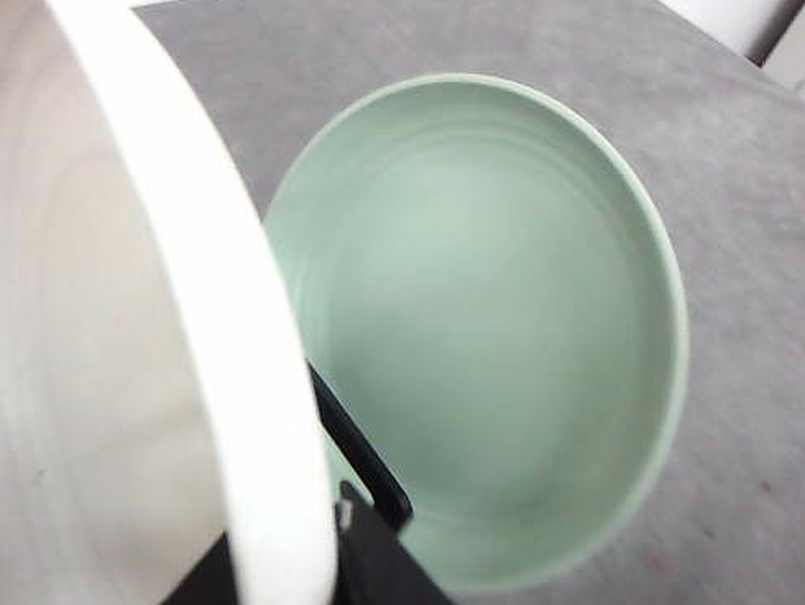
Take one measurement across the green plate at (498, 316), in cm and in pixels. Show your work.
True size ≈ 18.4 cm
Edges: (382, 89), (610, 533)
Size in the image = sqrt((610 - 382)^2 + (533 - 89)^2) = 499 px
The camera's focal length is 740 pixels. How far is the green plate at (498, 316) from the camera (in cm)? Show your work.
Depth = focal length * true size / size in the image = 740 * 18.4 / 499 = 27.3 cm
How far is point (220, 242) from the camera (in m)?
0.080
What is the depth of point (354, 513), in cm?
11.4
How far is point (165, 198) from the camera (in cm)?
7.9
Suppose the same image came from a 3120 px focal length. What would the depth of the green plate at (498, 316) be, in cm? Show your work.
Depth = focal length * true size / size in the image = 3120 * 18.4 / 499 = 115.0 cm
